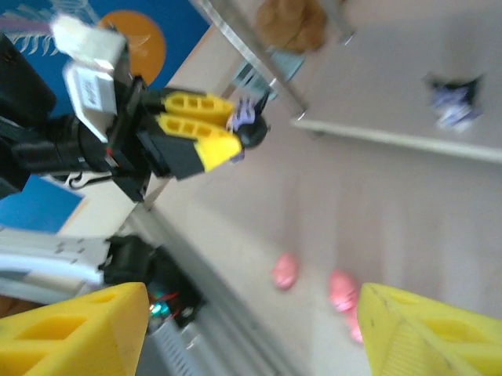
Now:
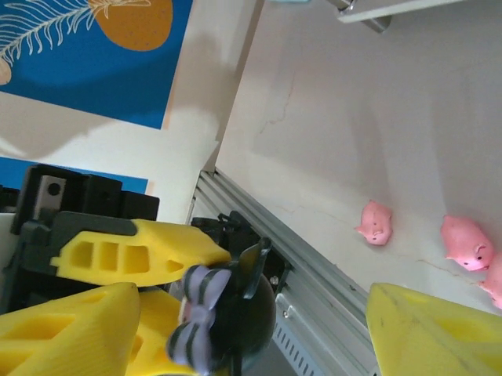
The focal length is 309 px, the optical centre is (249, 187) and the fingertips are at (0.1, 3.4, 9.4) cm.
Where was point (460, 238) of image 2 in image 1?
[339, 286]
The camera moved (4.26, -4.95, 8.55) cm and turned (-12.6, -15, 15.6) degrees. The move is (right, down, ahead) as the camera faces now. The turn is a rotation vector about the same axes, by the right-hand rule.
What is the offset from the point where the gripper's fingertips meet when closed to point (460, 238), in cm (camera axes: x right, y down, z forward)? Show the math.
Match in image 1: (339, 286)
Lens distortion: small
With the camera's turn undone = (339, 286) rotated by (12.6, 15, -15.6) degrees = (447, 182)
Disparity in y = 182 - 238 = -56 px
Pixels from centre = 182 - 187 = -5 px
Depth = (focal length × move down - pixels from centre × move ahead) / disparity = (309 × (-4.95) - (-5) × 8.55) / (-56) = (-1529.55 - (-42.75)) / (-56) = -1486.8 / (-56) = 26.6 cm
Right of the camera ≈ 18.4 cm
Down from the camera ≈ 4.4 cm
From the fingertips = (right, down, depth) - fingertips = (18.4, 4.4, 26.6) - (0.1, 3.4, 9.4) = (18.3, 1.0, 17.2) cm
Would closing now pinch that exact spot? no
